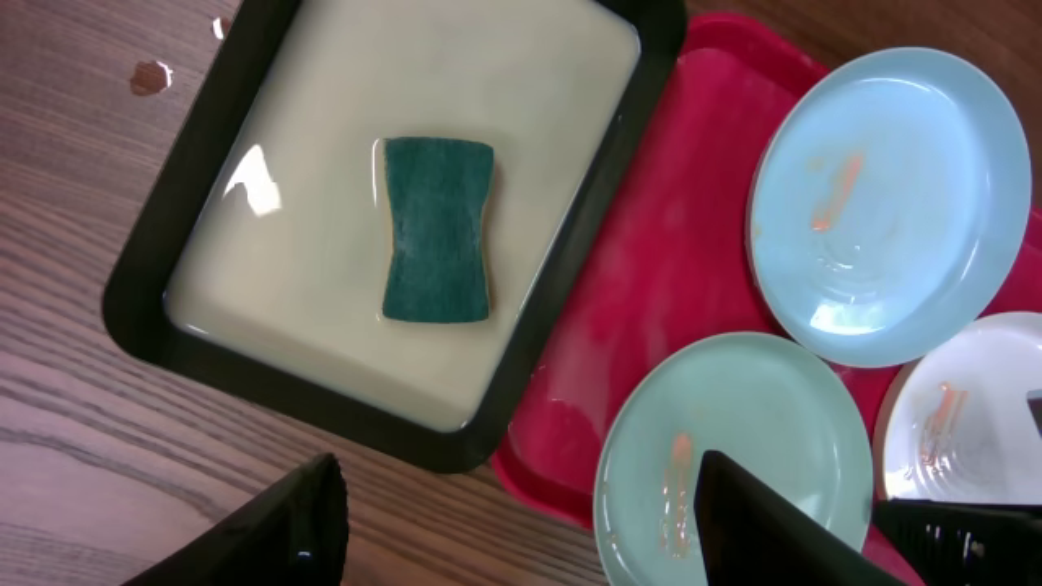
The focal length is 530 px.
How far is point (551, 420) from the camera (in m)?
0.303
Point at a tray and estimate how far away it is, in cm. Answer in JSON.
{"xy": [653, 244], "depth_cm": 30.8}
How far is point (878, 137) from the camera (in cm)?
31.8
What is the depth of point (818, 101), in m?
0.302
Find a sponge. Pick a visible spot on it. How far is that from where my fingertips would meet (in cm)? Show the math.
Where the fingertips would meet: pixel (516, 481), depth ≈ 9.5 cm
Sponge: pixel (435, 228), depth ≈ 25.6 cm
Ahead = object depth − fingertip depth = 25.6 − 9.5 = 16.1 cm
Right of the fingertips ≈ -4.1 cm
Down from the fingertips ≈ -6.6 cm
Total distance = √(ahead² + right² + down²) = √(16.1² + (-4.1)² + (-6.6)²) = 17.9 cm
